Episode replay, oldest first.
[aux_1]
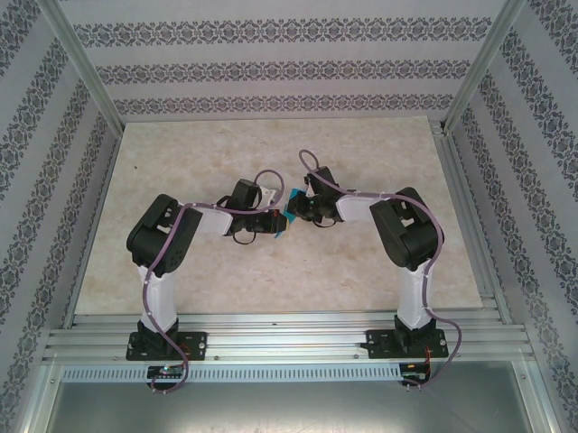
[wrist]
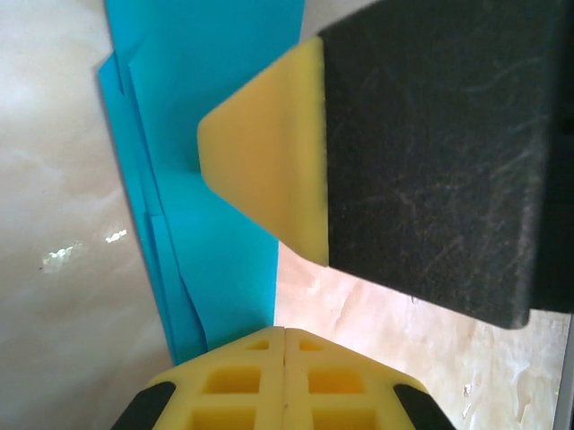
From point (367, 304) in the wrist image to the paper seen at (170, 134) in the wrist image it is 0.09 m.
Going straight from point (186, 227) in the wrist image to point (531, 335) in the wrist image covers 0.30 m.
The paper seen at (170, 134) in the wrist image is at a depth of 0.08 m.
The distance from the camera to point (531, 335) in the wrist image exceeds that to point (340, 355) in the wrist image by 0.20 m.
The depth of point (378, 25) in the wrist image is 0.04 m.
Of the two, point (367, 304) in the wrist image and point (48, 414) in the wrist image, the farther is point (367, 304) in the wrist image.
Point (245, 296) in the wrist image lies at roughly 0.10 m from the camera.
